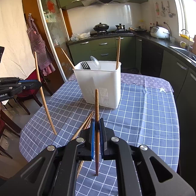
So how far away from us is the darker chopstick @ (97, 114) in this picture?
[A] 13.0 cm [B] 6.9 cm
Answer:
A
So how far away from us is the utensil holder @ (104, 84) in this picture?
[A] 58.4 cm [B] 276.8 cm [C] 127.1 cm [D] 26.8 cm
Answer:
D
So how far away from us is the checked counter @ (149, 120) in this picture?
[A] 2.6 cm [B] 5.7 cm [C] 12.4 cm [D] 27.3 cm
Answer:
D
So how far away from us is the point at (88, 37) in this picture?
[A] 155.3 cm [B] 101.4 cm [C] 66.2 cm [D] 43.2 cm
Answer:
A
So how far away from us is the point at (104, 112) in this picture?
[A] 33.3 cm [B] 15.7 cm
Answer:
A
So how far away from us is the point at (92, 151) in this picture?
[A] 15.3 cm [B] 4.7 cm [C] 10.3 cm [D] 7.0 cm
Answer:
D
